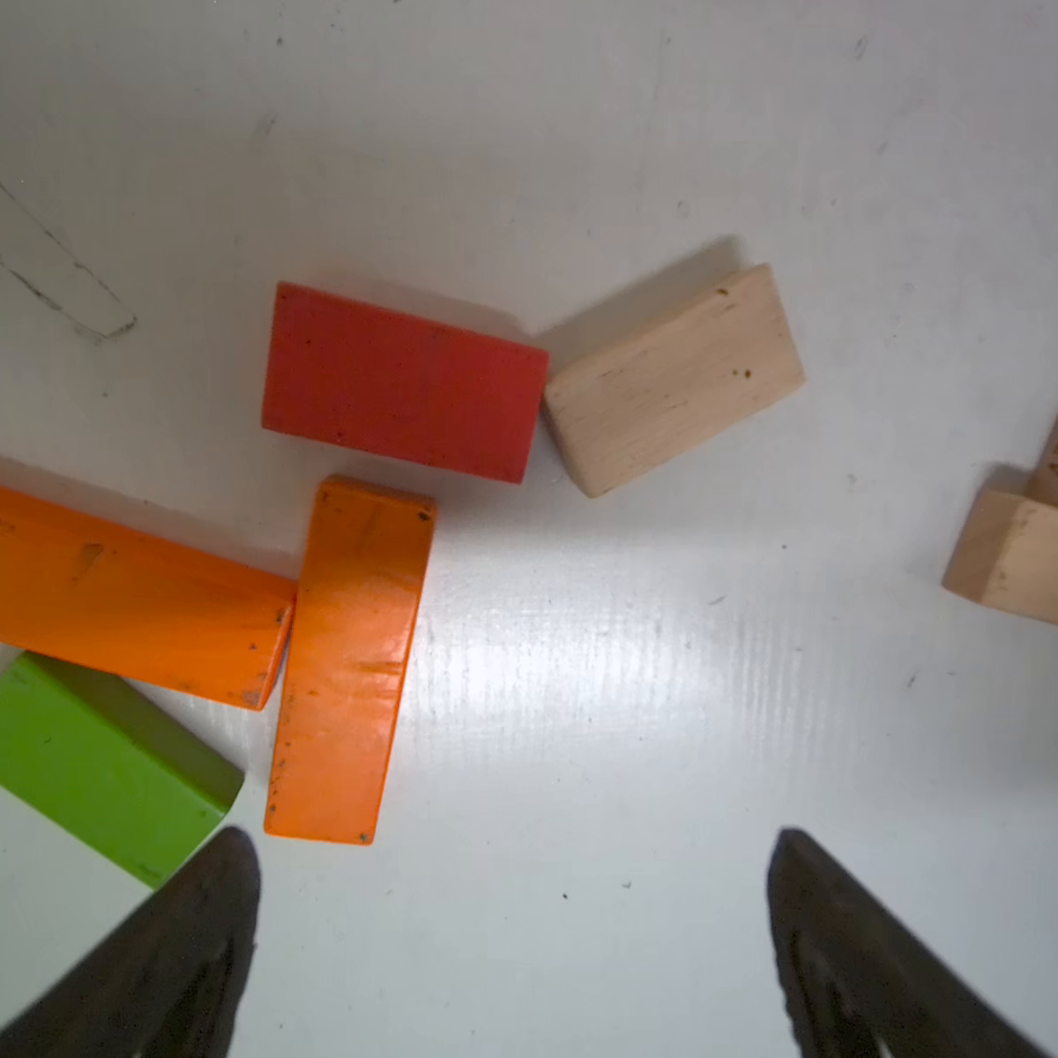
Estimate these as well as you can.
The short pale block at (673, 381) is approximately 2.9 cm in width.
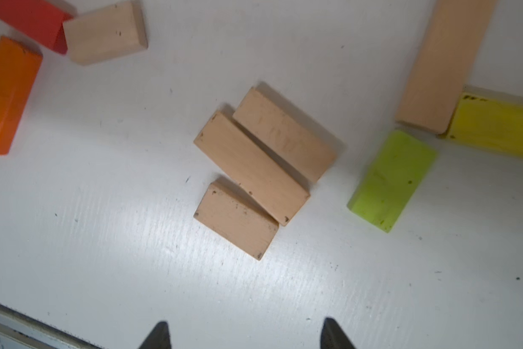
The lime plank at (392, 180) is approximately 3.3 cm in width.
